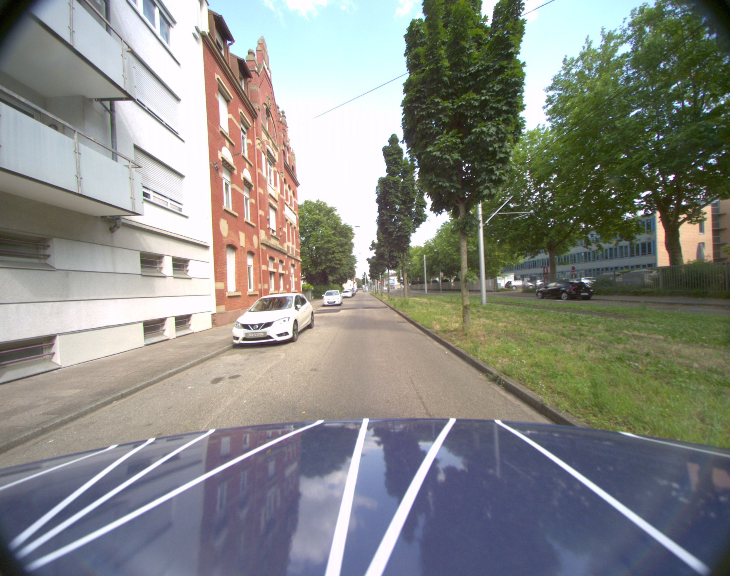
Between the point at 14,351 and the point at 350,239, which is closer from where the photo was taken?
the point at 14,351

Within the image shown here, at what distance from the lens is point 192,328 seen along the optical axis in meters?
9.66

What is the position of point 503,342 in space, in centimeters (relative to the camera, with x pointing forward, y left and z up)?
(641, -342, -130)

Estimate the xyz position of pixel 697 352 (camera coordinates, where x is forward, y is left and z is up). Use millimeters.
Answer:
(5102, -6583, -1219)

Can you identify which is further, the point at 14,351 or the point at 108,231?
the point at 108,231

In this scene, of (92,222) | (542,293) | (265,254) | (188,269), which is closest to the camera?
(92,222)

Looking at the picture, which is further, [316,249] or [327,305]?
[316,249]

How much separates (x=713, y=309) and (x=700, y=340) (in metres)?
10.8

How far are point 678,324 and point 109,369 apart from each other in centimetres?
1531

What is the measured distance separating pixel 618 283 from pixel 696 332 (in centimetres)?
1947

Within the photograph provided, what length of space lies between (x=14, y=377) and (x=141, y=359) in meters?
1.99

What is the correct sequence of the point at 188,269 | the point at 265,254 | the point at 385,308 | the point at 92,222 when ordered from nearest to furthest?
the point at 92,222
the point at 188,269
the point at 265,254
the point at 385,308

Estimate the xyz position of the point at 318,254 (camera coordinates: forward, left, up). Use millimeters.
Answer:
(46651, 8755, 6655)

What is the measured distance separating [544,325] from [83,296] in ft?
42.0

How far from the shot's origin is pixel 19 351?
4.95 meters

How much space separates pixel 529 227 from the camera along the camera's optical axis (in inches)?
1080

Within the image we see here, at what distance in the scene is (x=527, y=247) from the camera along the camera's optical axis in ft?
90.7

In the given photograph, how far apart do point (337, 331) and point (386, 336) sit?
7.40 ft

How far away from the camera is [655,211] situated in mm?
20085

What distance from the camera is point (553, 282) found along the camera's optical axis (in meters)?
27.8

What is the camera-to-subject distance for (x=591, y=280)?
73.8 feet

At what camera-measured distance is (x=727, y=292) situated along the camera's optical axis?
13809 mm

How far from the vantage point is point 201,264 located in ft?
34.1
